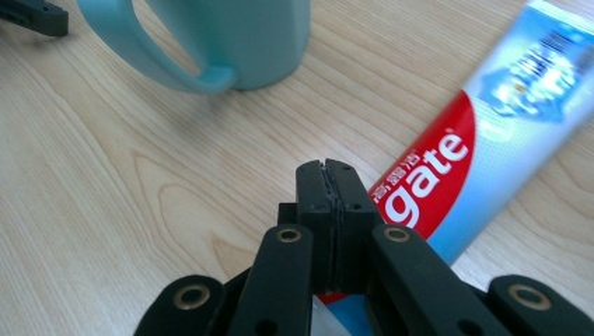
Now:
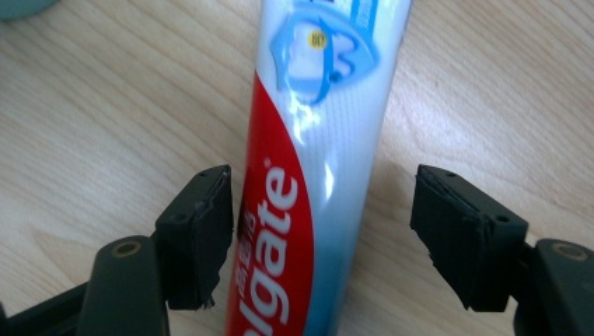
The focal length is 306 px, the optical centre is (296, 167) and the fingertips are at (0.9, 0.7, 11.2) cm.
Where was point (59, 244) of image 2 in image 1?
[233, 252]
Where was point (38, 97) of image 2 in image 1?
[249, 135]
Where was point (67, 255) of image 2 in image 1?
[237, 263]
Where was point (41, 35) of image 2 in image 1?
[262, 99]
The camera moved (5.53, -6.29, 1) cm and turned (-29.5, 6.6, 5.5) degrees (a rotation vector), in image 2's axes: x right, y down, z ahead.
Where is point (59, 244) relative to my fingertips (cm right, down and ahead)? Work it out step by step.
Same point in image 1: (233, 252)
Lens distortion: small
With the camera's turn undone = (233, 252) rotated by (29.5, -6.6, -5.5) degrees = (196, 99)
Parallax in y = 99 - 244 = -145 px
Pixels from centre = 99 - 167 = -68 px
Depth = (focal length * move down - pixels from centre * move ahead) / parallax = (306 * (-6.29) - (-68) * 1) / (-145) = (-1924.74 - (-68)) / (-145) = -1856.74 / (-145) = 12.8 cm
Right of the camera = (x - centre x) * depth / focal length = (59 - 296) * 12.8 / 306 = -9.9 cm
Down from the camera = (y - centre y) * depth / focal length = (244 - 167) * 12.8 / 306 = 3.2 cm
From the fingertips = (right, down, depth) - fingertips = (-9.9, 3.2, 12.8) - (0.9, 0.7, 11.2) = (-10.8, 2.5, 1.6) cm
Would closing now pinch that exact spot? no
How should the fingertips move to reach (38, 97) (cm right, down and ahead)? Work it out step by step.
Same point in image 1: (249, 135)
Lens distortion: small
With the camera's turn undone = (249, 135) rotated by (29.5, -6.6, -5.5) degrees = (184, -46)
Parallax in x = 184 - 38 = 146 px
Pixels from centre = 184 - 296 = -112 px
Depth = (focal length * move right - pixels from centre * move ahead) / parallax = (306 * 5.53 - (-112) * 1) / 146 = (1692.18 - (-112)) / 146 = 1804.18 / 146 = 12.4 cm
Right of the camera: about -10.6 cm
Down from the camera: about -2.9 cm
From the fingertips = (right, down, depth) - fingertips = (-10.6, -2.9, 12.4) - (0.9, 0.7, 11.2) = (-11.5, -3.6, 1.2) cm
Would closing now pinch that exact spot? no
